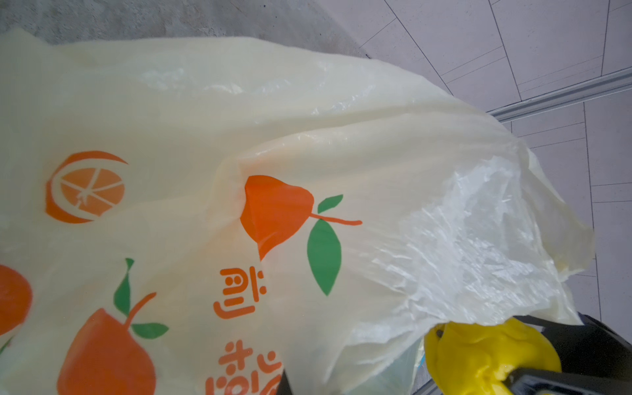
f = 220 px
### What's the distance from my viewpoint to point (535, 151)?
62.5 centimeters

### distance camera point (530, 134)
63.2 centimeters

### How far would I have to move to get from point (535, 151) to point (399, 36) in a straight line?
51.9 centimeters

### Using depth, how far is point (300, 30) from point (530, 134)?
71.2 centimeters

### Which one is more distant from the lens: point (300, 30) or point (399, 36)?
point (399, 36)

